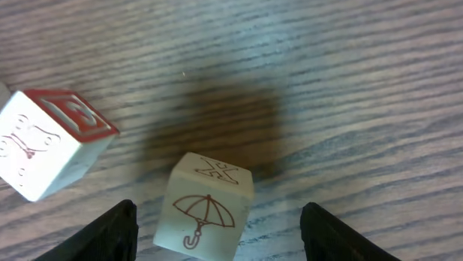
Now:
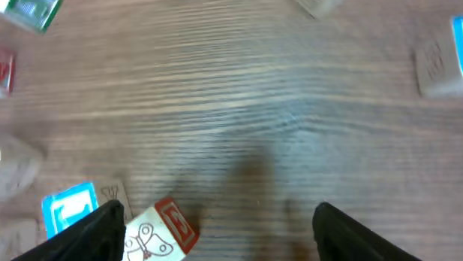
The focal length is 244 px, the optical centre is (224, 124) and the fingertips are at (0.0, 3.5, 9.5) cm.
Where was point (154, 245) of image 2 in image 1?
[36, 140]
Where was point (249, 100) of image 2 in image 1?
out of view
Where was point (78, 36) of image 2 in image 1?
out of view
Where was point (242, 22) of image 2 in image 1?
out of view
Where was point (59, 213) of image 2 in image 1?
out of view
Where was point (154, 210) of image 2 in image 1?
[25, 96]
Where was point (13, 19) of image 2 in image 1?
out of view
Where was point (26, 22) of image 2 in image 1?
out of view
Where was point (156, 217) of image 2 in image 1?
[31, 106]
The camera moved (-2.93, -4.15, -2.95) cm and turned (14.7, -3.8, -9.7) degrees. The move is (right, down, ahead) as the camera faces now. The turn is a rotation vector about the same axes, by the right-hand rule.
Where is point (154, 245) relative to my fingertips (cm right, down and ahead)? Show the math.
Match in image 1: (36, 140)
Lens distortion: small
Corrected for the turn = (36, 140) rotated by (-14.7, 3.8, 9.7) degrees = (50, 172)
Shift in x = 50 - 154 = -104 px
Pixels from centre = 50 - 224 = -174 px
Depth = (focal length × move right - pixels from centre × move ahead) / shift = (244 × (-2.93) - (-174) × (-2.95)) / (-104) = (-714.92 - 513.3) / (-104) = -1228.22 / (-104) = 11.8 cm
Right of the camera = (x - centre x) × depth / focal length = (154 - 224) × 11.8 / 244 = -3.4 cm
Down from the camera = (y - centre y) × depth / focal length = (245 - 124) × 11.8 / 244 = 5.9 cm
From the fingertips = (right, down, depth) - fingertips = (-3.4, 5.9, 11.8) - (0.0, 3.5, 9.5) = (-3.4, 2.4, 2.3) cm
Would the fingertips close on that exact spot? no
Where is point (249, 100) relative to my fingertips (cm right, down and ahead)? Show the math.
Match in image 1: out of view, so can't triangulate
Depth ≈ 15.4 cm
Right of the camera = (x - centre x) × depth / focal length = (249 - 224) × 15.4 / 244 = 1.6 cm
Down from the camera = (y - centre y) × depth / focal length = (100 - 124) × 15.4 / 244 = -1.5 cm
From the fingertips = (right, down, depth) - fingertips = (1.6, -1.5, 15.4) - (0.0, 3.5, 9.5) = (1.6, -5.0, 5.9) cm
Would the fingertips close on that exact spot? no
